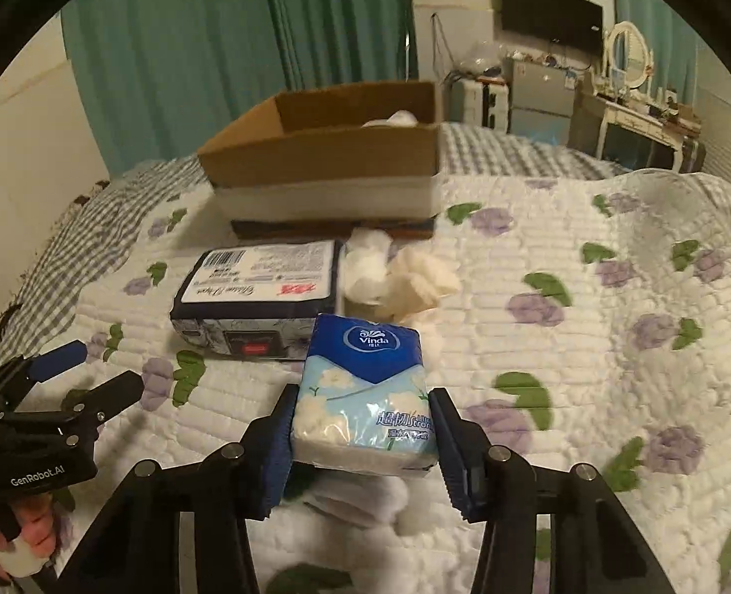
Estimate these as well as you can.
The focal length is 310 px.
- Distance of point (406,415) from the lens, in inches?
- Approximately 3.9 inches
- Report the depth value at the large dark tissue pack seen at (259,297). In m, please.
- Approximately 0.181 meters
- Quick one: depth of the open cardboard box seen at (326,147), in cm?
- Approximately 21.7 centimeters
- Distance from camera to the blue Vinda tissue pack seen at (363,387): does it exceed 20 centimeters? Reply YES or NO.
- NO
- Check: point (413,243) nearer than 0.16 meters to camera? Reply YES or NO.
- NO
